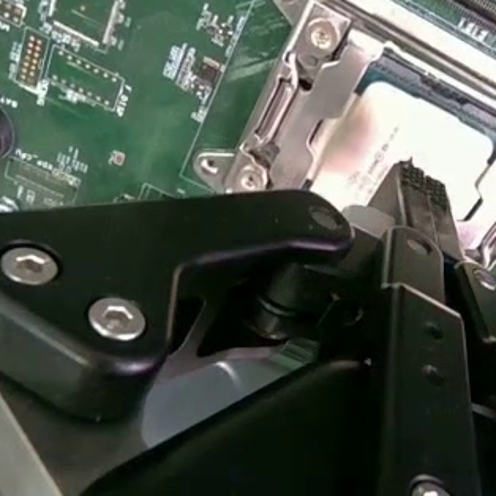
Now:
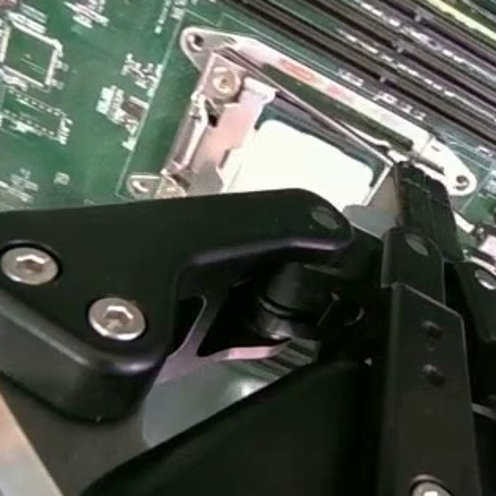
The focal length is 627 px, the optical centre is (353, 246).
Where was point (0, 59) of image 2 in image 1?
[50, 12]
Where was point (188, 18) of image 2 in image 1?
out of view
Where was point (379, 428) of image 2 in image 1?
on the gripper
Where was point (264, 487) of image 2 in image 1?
on the gripper
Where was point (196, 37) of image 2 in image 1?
out of view
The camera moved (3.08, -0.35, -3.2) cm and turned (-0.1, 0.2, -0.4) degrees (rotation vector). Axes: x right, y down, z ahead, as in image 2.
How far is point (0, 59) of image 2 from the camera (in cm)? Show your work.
Match in image 1: (50, 12)
Lens distortion: small
Without the rotation = (50, 12) rotated by (0.1, -0.2, 0.4) degrees = (49, 8)
Disparity in y = 8 - 59 = -51 px
Pixels from centre = 8 - 246 = -238 px
Depth = (focal length · move down - pixels from centre · move ahead) / disparity = (627 · (-0.35) - (-238) · (-3.2)) / (-51) = (-219.45 - 761.6) / (-51) = -981.05 / (-51) = 19.2 cm
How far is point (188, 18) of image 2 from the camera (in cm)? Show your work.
Match in image 1: out of view, so can't triangulate
Estimated depth ≈ 18.3 cm
